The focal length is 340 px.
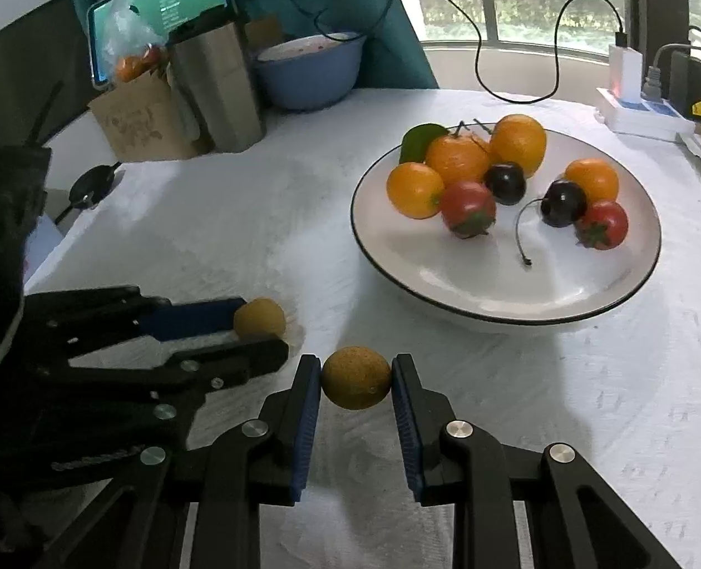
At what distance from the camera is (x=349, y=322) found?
0.171 meters

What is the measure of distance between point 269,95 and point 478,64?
158.4 cm

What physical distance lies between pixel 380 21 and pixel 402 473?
1.391 feet

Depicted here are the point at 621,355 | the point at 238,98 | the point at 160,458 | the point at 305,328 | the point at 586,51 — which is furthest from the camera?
the point at 586,51

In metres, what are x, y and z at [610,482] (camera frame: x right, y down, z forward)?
(0.099, 0.077, 0.086)

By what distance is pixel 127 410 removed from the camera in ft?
0.290

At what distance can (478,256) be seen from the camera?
0.172 metres

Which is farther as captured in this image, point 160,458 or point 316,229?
point 316,229

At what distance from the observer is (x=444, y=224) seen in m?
0.193

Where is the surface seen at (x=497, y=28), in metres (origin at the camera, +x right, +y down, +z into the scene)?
(0.756, -1.315, 1.280)

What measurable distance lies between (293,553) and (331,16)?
1.784 feet

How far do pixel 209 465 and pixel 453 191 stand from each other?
16.5 centimetres

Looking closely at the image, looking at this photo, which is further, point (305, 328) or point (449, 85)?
point (449, 85)

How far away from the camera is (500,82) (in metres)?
1.427

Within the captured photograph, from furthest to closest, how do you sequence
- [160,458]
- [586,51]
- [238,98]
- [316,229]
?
[586,51], [238,98], [316,229], [160,458]

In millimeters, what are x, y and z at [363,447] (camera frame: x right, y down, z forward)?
(5, 66, 128)

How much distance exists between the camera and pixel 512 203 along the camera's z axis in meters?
0.184

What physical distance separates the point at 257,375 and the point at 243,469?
83mm

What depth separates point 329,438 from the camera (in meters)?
0.133

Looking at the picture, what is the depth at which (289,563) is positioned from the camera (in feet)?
0.324

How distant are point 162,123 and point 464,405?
0.435m

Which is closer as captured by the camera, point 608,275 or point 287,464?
point 287,464

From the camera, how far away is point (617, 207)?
0.135 metres
